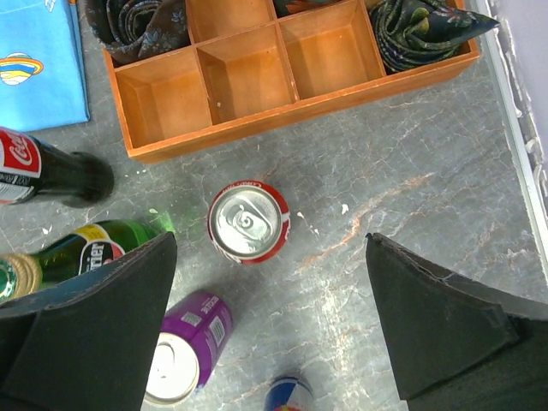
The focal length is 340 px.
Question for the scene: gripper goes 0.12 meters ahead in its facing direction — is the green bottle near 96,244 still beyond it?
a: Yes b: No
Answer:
b
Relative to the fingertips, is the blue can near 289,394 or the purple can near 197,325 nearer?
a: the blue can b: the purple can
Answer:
b
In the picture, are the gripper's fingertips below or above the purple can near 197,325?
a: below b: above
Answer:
b
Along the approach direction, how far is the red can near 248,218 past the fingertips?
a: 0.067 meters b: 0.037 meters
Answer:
a
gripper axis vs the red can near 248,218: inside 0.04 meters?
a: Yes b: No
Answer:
b
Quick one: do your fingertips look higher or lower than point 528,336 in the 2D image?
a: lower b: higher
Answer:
b
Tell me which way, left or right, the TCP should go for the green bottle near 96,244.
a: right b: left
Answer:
b
